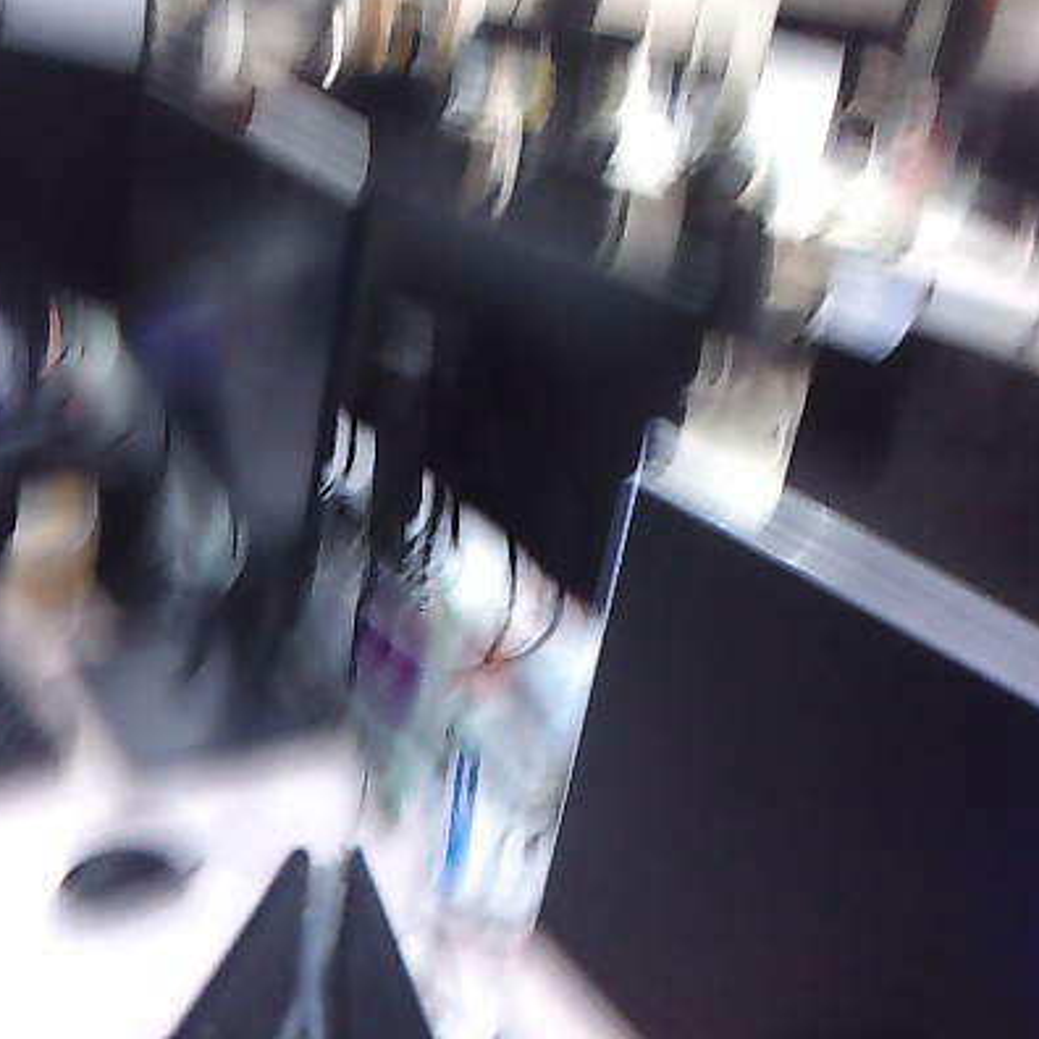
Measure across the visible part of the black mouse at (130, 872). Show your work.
Real size ≈ 9.6 cm
Edge pixels: (62, 885), (183, 863)
Size in pixels = √((183 − 62)² + (885 − 863)²) = 123 px
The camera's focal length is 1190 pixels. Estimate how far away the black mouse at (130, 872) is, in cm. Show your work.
Distance = focal length × real size / size in pixels = 1190 × 9.6 / 123 = 92.9 cm
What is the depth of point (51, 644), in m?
1.266
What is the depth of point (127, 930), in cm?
92.7
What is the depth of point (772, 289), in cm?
243.7
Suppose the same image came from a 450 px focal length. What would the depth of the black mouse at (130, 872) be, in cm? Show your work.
Distance = focal length × real size / size in pixels = 450 × 9.6 / 123 = 35.1 cm
